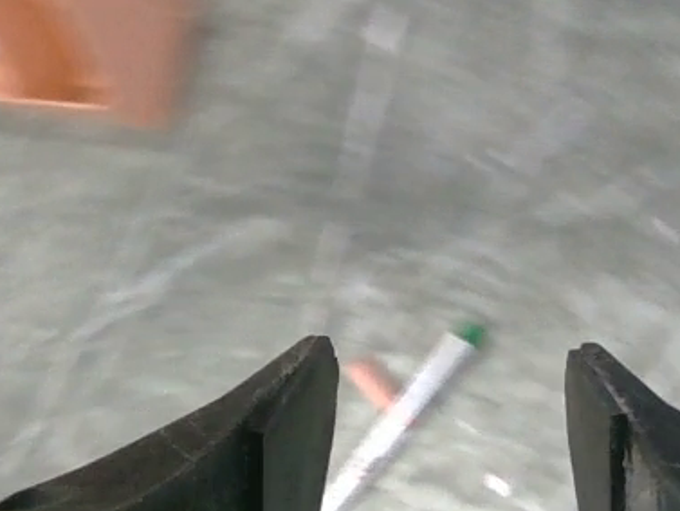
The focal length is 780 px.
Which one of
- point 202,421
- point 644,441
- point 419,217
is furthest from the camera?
point 419,217

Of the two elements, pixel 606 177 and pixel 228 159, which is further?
pixel 228 159

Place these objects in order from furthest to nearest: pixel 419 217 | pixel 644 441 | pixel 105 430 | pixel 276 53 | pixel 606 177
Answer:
pixel 105 430, pixel 276 53, pixel 419 217, pixel 606 177, pixel 644 441

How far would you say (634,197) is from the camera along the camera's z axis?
319mm

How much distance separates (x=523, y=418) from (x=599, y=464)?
243mm

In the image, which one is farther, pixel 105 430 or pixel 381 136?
pixel 105 430

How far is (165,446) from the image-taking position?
0.100 meters

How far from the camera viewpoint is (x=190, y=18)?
48.1 centimetres

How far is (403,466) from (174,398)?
0.482 feet

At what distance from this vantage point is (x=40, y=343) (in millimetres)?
515

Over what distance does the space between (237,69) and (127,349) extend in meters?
0.171

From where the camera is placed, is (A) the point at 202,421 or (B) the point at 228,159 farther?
(B) the point at 228,159

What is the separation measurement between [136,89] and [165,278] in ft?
0.349

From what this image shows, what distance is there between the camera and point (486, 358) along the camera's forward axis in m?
0.347

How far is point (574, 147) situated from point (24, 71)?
33.2 centimetres

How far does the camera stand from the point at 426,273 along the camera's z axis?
37.0cm

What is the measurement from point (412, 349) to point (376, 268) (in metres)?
0.045

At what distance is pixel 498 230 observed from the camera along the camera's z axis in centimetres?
35.2

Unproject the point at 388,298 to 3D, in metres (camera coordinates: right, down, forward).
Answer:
(0.024, 0.021, 0.380)

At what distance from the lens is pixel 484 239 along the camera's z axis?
0.356m

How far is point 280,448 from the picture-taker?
11.0 centimetres

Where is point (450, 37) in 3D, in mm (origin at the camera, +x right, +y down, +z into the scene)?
(55, -107, 382)

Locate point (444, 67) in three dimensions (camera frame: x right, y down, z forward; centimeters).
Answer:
(5.2, -9.2, 38.2)
